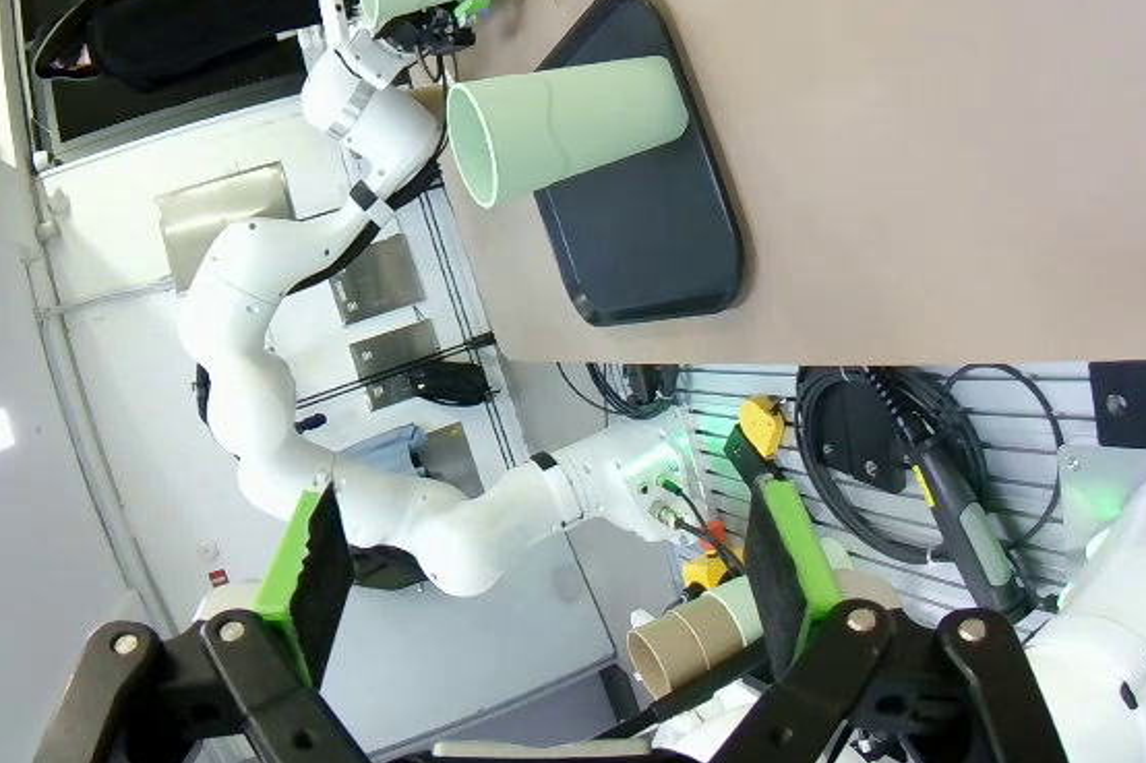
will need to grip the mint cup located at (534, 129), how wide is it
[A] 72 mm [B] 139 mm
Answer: A
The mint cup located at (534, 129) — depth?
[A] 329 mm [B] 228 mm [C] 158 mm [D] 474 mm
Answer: D
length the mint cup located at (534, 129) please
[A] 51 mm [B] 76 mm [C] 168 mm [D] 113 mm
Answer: C
